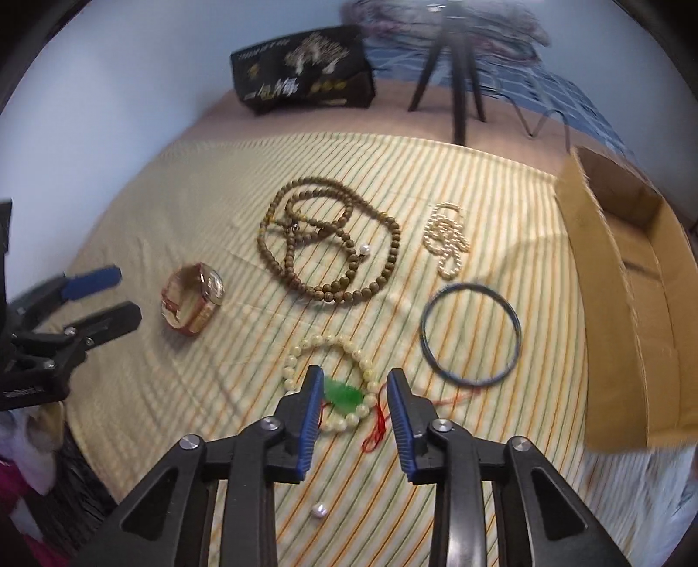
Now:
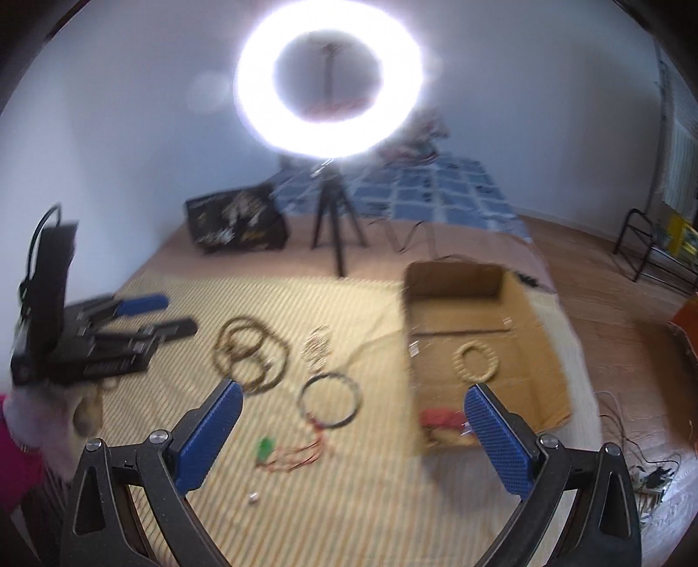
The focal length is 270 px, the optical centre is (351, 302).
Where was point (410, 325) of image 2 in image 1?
[574, 232]
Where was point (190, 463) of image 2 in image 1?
on the gripper
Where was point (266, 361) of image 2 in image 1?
[357, 248]
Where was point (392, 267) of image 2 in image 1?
[525, 151]
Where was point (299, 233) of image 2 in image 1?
[392, 94]
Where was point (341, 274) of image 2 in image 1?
[462, 142]
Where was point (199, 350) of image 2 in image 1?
[235, 231]
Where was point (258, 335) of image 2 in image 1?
[339, 205]
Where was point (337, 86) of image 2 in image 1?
out of view
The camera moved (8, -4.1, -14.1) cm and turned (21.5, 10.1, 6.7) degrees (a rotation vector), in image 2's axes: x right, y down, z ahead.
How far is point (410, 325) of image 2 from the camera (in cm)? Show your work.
Match in image 1: (574, 232)
Lens distortion: too large to triangulate
Depth: about 35.8 cm
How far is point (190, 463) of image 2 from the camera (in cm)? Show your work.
Match in image 1: it moves with the camera, so can't triangulate
Depth: about 6.1 cm
